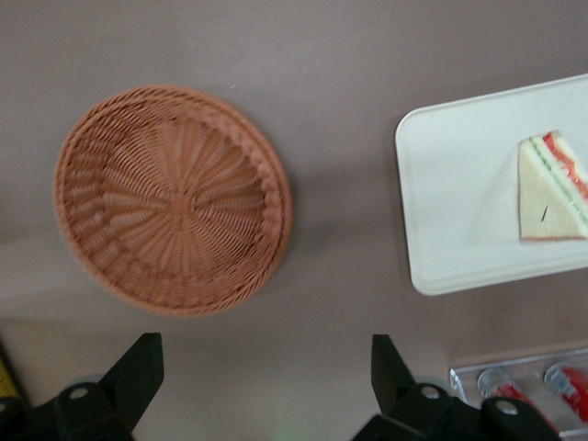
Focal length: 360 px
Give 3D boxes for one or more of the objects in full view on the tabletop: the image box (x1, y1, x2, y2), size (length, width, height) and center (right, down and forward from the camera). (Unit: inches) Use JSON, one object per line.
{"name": "brown wicker basket", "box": [55, 85, 292, 316], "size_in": [11.1, 11.1, 2.4], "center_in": [-5.8, -0.7, 18.3]}

